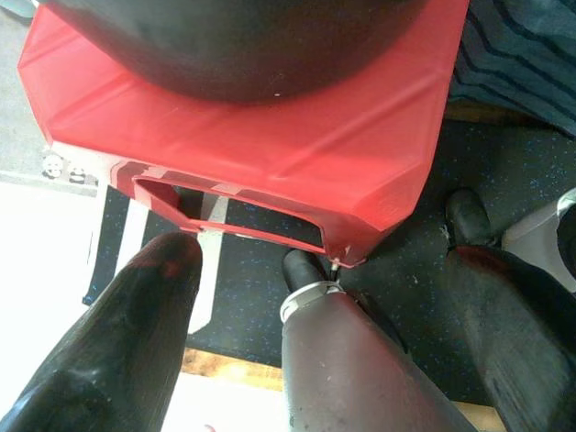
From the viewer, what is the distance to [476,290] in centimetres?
8.5

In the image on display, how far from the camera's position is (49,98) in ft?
0.778

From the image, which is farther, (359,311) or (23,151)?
(23,151)

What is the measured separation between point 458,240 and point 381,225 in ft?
1.417

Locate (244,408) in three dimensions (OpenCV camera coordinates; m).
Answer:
(-0.079, 0.350, 0.681)

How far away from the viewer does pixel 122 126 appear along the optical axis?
0.760ft

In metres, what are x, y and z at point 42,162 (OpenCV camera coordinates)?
(-0.433, -0.094, 0.660)

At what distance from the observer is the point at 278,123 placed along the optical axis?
225 millimetres

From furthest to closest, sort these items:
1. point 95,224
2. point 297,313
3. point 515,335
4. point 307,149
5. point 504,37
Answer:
point 95,224 → point 504,37 → point 297,313 → point 307,149 → point 515,335

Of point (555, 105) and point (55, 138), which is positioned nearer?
point (55, 138)

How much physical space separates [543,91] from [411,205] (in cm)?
40.4

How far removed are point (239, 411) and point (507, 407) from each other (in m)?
0.699

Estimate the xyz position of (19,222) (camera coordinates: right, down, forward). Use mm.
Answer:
(-482, 11, 674)

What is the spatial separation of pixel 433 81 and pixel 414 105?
19mm

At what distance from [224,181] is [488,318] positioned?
180 mm

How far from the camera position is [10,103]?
2.174 feet

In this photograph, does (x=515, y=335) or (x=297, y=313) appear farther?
(x=297, y=313)

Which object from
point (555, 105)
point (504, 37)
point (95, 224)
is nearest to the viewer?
point (504, 37)

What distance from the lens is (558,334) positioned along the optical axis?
0.200 ft

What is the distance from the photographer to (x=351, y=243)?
0.360m

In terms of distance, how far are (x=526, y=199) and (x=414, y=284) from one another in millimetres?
245

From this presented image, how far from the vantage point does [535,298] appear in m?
0.068

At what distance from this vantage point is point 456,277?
9.5 centimetres
